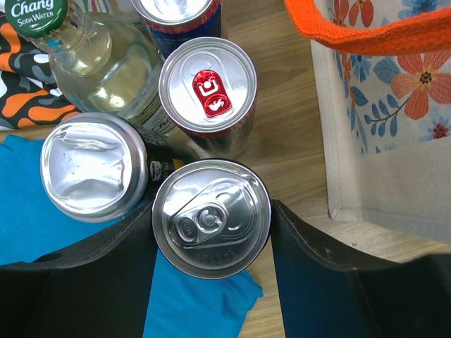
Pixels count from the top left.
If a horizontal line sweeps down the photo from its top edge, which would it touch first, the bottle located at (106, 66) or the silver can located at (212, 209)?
The bottle
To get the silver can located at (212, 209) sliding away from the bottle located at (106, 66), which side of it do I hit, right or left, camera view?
Left
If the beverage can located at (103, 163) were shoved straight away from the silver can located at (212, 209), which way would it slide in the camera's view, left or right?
Left
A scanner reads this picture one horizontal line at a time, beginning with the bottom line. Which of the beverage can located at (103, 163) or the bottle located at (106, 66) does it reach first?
The beverage can
